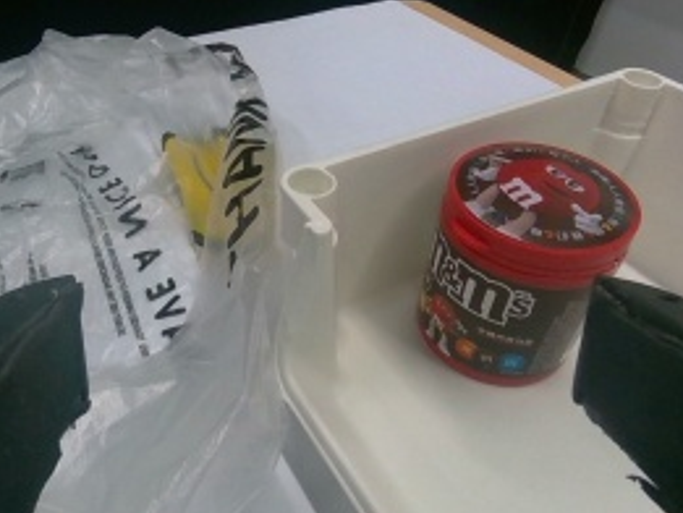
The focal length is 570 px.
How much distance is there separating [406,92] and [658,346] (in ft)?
1.18

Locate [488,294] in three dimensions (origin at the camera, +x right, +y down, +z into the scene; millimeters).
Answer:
(50, 13, 204)

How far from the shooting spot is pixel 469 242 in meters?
0.20

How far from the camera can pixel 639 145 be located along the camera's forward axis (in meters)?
0.28

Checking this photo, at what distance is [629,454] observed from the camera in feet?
0.29

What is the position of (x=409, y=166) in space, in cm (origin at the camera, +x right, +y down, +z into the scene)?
(2.5, -3.5, 22.3)

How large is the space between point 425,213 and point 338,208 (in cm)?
4.8

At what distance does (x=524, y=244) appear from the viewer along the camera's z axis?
187 millimetres

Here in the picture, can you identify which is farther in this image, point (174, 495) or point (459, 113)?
point (459, 113)

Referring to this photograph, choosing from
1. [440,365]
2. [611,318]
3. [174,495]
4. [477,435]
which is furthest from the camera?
[440,365]

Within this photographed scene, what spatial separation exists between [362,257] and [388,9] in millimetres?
367

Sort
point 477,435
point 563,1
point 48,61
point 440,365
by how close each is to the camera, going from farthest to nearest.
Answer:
1. point 563,1
2. point 48,61
3. point 440,365
4. point 477,435

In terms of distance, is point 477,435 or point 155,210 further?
point 155,210

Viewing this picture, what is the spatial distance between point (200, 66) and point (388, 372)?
0.21 meters

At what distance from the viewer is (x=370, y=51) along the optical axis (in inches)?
18.15

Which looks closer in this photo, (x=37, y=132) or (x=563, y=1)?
(x=37, y=132)

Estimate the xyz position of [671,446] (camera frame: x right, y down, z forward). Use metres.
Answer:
(0.044, 0.025, 0.080)

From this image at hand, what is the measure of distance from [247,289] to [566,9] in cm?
142.6

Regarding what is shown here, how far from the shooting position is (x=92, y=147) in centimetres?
32.6

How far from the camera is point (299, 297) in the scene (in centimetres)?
18.9

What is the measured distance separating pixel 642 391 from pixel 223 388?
114 millimetres

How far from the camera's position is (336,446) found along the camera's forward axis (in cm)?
18.0

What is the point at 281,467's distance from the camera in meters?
0.20
